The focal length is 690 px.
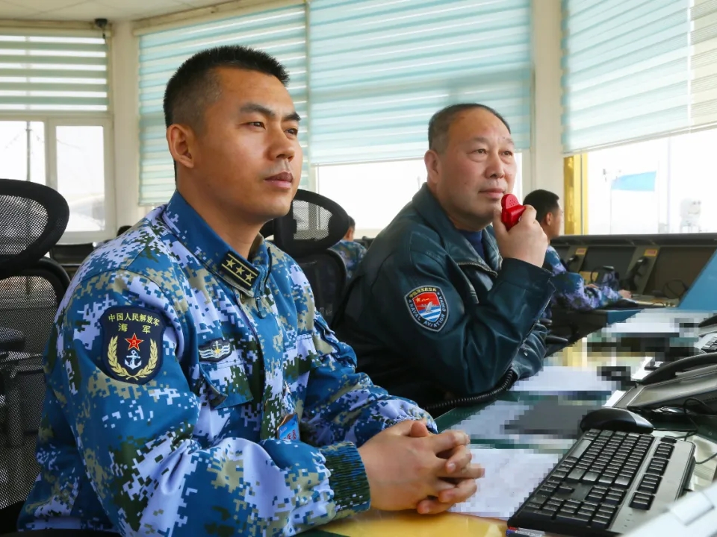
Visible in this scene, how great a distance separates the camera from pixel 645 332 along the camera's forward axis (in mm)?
2025

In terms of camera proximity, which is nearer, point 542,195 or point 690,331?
point 690,331

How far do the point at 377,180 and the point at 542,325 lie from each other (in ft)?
11.6

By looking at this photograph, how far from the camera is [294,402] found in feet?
3.69

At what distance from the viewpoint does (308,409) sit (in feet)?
3.79

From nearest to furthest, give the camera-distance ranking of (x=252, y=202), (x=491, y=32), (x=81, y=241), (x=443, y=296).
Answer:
1. (x=252, y=202)
2. (x=443, y=296)
3. (x=491, y=32)
4. (x=81, y=241)

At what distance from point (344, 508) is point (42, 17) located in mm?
6330

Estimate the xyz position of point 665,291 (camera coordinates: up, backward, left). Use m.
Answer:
(-0.12, -3.51, -1.56)

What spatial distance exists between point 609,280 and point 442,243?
2.25 meters

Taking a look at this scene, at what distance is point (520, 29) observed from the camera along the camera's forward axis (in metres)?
4.56

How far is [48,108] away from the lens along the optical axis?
6086 mm

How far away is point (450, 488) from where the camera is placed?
84cm

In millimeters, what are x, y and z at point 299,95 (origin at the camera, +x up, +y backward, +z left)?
(1388, -5516, 477)

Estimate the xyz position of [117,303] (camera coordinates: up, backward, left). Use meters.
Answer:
(-0.04, -0.80, 0.28)

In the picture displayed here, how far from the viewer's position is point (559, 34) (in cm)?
441

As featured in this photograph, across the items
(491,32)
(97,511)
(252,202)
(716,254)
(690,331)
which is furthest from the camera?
(491,32)

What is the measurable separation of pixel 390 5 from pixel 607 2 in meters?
1.61

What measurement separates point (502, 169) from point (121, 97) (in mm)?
5265

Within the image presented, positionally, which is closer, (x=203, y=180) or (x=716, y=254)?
(x=203, y=180)

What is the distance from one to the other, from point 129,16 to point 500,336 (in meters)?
5.61

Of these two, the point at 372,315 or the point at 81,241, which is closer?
the point at 372,315

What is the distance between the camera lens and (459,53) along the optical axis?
4.81m

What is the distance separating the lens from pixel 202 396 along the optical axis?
90 centimetres
